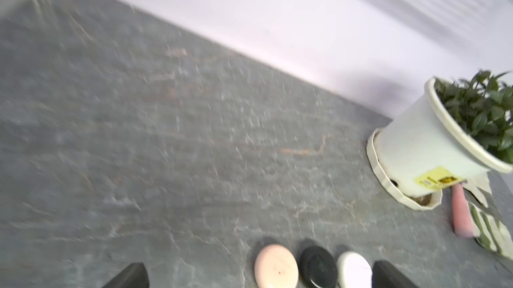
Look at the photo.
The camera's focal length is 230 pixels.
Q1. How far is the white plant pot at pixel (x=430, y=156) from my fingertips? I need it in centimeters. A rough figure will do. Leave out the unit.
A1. 37

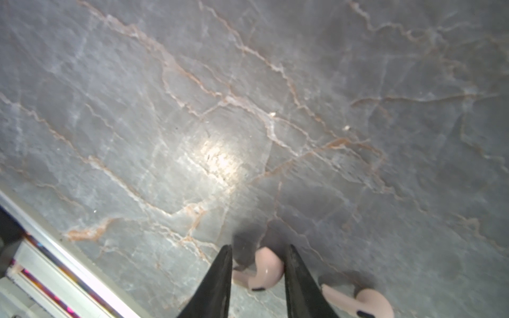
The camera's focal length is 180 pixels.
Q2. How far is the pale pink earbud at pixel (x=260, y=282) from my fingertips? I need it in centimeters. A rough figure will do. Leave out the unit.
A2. 1

